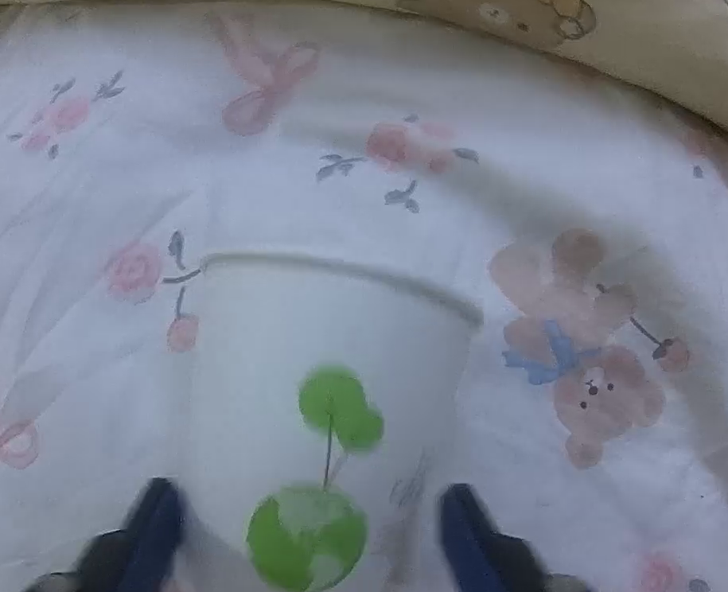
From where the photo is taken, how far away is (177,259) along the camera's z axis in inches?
6.20

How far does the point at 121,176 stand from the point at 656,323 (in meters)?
0.200

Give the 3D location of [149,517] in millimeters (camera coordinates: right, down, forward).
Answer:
(-45, 46, 88)

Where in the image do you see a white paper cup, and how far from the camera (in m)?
(306, 428), 0.087 m

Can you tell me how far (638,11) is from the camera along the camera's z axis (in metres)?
0.134

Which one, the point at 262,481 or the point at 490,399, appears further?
the point at 490,399

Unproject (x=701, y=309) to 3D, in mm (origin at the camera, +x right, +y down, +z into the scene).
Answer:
(120, 0, 143)

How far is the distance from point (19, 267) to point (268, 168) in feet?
0.334

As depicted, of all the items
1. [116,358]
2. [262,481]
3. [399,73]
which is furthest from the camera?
[399,73]

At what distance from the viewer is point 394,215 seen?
0.541 ft

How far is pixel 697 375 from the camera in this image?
14.4cm

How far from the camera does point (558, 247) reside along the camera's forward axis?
0.158 m

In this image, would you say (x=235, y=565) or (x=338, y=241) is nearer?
(x=235, y=565)

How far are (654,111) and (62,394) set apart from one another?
0.812 ft

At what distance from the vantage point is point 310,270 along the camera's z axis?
0.301 feet

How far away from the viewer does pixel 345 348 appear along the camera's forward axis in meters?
0.089

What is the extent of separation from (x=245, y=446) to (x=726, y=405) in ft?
0.541

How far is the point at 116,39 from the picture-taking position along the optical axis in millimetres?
187
